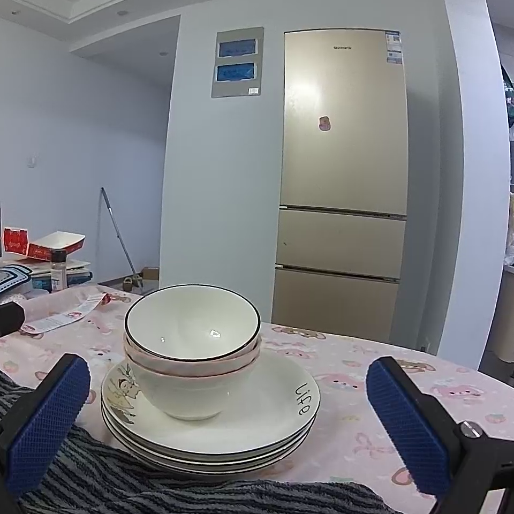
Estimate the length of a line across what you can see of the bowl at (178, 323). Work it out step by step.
Actual size ≈ 11.8 cm
Edge pixels: (124, 323), (260, 323)
Size in pixels = 260 − 124 = 136 px
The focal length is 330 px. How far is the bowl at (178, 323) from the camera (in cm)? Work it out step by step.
Depth = focal length × actual size / size in pixels = 330 × 11.8 / 136 = 28.6 cm
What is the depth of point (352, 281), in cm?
124.2
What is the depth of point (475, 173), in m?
1.034
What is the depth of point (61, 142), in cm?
260.8
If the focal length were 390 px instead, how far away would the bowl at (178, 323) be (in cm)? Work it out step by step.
Depth = focal length × actual size / size in pixels = 390 × 11.8 / 136 = 33.8 cm
